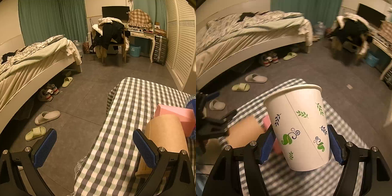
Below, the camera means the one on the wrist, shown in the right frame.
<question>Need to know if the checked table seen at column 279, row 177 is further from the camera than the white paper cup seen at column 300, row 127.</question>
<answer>yes</answer>
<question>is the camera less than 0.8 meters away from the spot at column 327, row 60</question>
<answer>no</answer>
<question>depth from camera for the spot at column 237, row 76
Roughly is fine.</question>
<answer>Estimated at 113 centimeters.</answer>
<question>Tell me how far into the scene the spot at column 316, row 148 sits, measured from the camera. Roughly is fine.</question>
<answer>The depth is 8 centimeters.</answer>
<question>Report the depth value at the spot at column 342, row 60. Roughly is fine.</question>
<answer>Close to 146 centimeters.</answer>
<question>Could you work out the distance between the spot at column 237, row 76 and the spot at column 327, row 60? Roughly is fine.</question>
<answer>Roughly 142 centimeters in a straight line.</answer>
